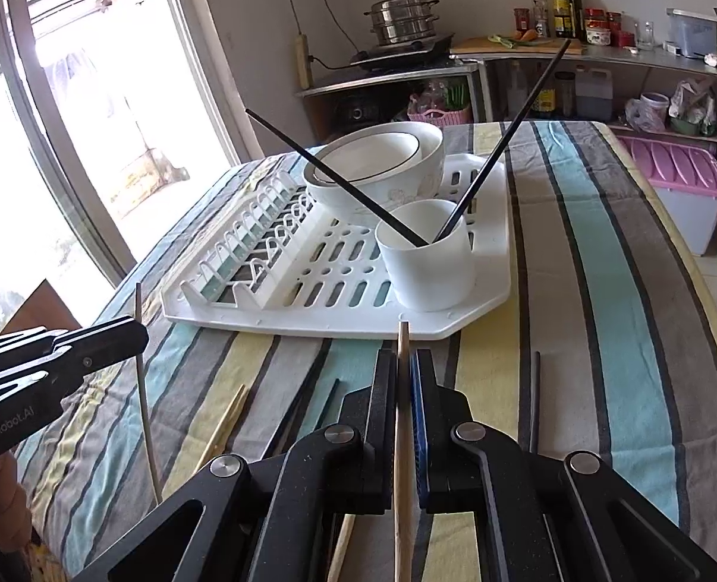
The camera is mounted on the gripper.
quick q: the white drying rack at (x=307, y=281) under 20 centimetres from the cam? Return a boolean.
False

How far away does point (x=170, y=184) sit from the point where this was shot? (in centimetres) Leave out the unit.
323.4

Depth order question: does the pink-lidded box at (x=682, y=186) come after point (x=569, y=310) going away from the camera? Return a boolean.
True

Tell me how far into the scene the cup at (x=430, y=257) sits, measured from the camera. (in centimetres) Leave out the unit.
23.9

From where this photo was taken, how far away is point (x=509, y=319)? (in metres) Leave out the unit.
0.259

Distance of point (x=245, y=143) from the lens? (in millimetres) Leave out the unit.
1264

